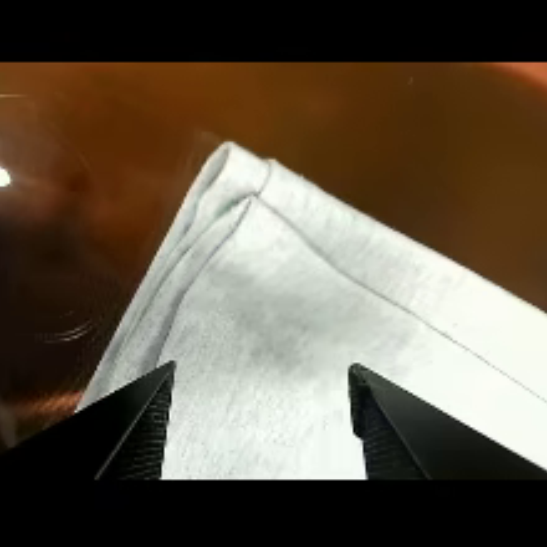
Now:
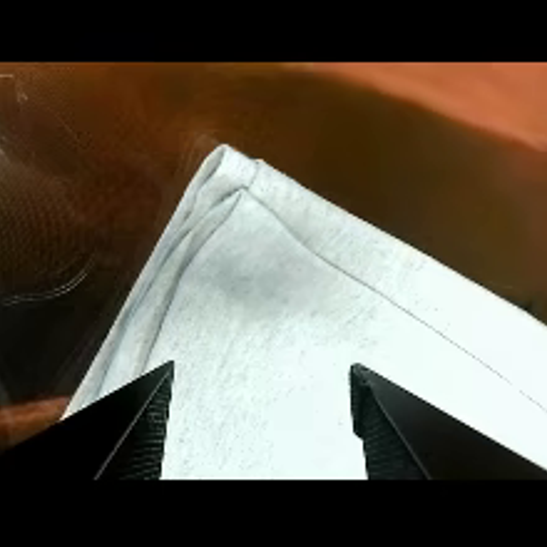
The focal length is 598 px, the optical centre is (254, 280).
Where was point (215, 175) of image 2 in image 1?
[219, 179]
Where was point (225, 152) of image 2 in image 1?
[230, 151]
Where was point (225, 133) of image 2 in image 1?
[230, 130]
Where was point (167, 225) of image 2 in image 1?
[164, 238]
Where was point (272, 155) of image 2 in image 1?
[286, 155]
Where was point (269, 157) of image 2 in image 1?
[283, 158]
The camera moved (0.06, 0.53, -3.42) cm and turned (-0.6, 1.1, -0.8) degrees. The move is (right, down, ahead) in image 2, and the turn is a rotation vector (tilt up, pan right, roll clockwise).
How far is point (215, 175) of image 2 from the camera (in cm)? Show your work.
Same point in image 1: (219, 179)
Lens distortion: small
Corrected for the turn = (219, 179) rotated by (0.6, -1.1, 0.8) degrees = (209, 172)
Parallax in x = 209 − 215 = -6 px, too small to triangulate
Depth by eye ≈ 21.9 cm
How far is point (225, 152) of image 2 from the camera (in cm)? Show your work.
Same point in image 1: (230, 151)
Lens distortion: small
Corrected for the turn = (230, 151) rotated by (0.6, -1.1, 0.8) degrees = (220, 144)
Parallax in y = 144 − 152 = -8 px, too small to triangulate
Depth by eye ≈ 21.8 cm
